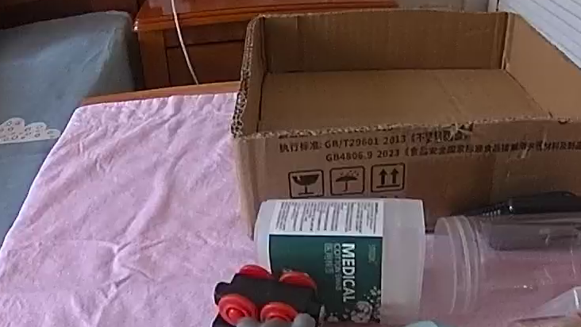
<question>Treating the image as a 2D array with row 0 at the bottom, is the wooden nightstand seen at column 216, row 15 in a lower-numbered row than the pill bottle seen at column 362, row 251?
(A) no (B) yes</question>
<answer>A</answer>
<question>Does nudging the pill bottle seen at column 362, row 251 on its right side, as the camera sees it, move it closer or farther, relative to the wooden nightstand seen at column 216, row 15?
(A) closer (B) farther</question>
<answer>A</answer>
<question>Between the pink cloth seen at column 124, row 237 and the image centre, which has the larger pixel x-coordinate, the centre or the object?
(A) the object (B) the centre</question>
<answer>B</answer>
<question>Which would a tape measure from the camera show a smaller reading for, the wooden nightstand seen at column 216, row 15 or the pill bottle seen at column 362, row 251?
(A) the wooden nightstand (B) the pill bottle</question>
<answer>B</answer>
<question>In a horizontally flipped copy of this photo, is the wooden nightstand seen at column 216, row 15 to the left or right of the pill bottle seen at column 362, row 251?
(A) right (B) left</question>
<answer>A</answer>
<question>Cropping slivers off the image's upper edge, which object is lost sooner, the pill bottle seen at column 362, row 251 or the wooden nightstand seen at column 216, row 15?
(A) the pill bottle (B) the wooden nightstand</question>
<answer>B</answer>
